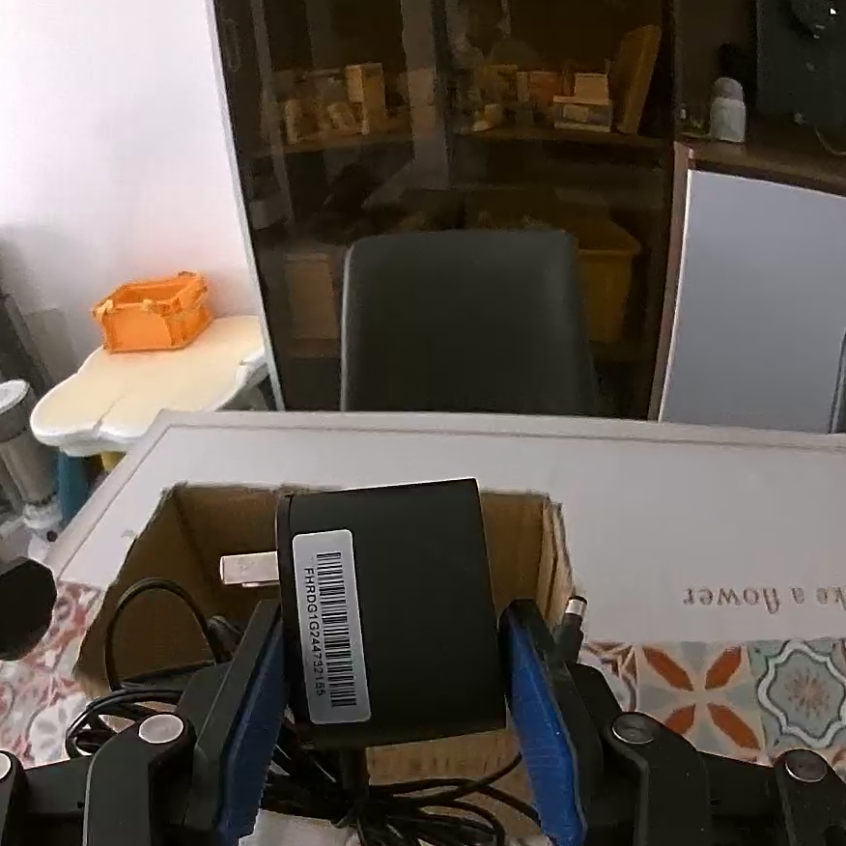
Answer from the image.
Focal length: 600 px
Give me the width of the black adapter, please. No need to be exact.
About 4 cm.

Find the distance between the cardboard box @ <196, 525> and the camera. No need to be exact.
About 35 cm.

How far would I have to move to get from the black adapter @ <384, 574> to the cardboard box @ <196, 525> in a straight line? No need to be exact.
About 27 cm.

